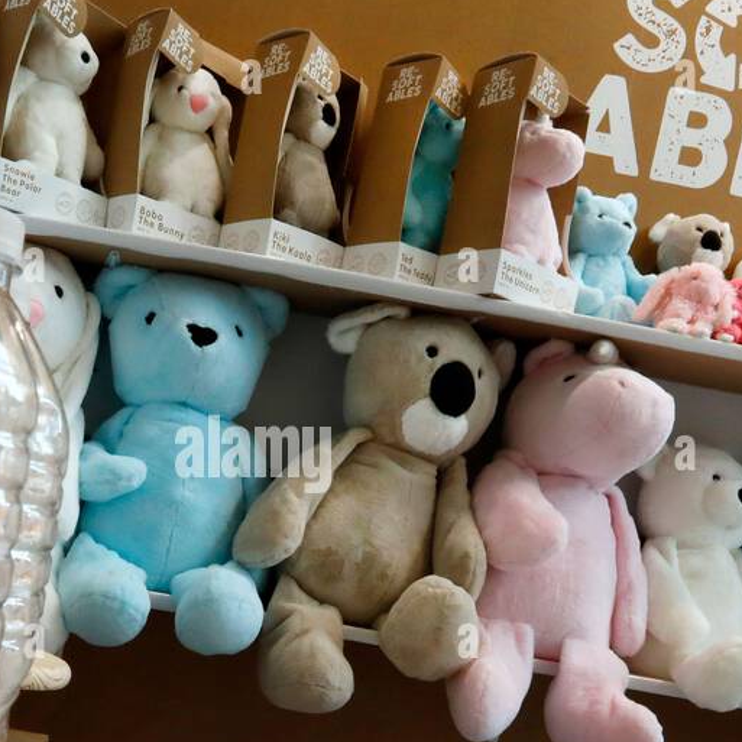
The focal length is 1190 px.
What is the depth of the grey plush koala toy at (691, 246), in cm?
237.5
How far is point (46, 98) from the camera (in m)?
2.062
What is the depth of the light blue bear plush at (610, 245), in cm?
232.6
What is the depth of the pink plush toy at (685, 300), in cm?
213.7
